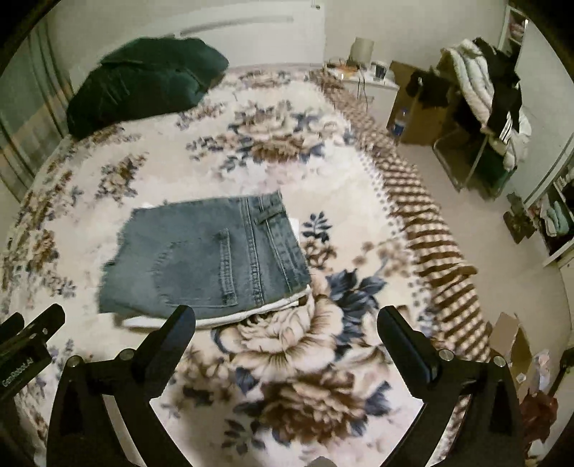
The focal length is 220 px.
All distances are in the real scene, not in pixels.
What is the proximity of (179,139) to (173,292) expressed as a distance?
1.836 ft

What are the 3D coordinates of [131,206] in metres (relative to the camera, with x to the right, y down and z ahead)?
(-0.395, -0.093, 0.467)

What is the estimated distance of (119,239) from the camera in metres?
0.416

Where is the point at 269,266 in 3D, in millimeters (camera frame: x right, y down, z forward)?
(-21, 34, 319)

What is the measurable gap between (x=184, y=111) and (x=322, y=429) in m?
1.072

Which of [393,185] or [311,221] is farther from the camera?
[393,185]

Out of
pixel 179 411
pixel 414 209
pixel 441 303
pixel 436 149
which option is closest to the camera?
pixel 179 411

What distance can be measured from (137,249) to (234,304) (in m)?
0.207

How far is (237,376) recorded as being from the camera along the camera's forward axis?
0.292 meters

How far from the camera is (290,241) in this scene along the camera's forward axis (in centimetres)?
32.8

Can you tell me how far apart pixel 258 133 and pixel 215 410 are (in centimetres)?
69.3

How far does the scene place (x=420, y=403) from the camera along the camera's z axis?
0.839ft

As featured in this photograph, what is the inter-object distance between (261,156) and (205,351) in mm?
472

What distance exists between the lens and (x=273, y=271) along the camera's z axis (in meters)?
0.314

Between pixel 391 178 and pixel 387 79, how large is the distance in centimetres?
120.1

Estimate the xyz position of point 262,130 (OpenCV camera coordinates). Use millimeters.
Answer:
(-69, -347, 622)

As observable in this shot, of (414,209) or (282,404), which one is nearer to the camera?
(282,404)

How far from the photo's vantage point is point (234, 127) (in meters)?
0.638

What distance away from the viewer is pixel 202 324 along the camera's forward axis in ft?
0.978

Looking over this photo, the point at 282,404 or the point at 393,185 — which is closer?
the point at 282,404

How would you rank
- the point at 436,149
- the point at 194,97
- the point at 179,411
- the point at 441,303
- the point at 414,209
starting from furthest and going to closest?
1. the point at 436,149
2. the point at 194,97
3. the point at 414,209
4. the point at 441,303
5. the point at 179,411

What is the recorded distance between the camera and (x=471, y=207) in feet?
3.843

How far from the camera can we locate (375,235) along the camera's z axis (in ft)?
1.372
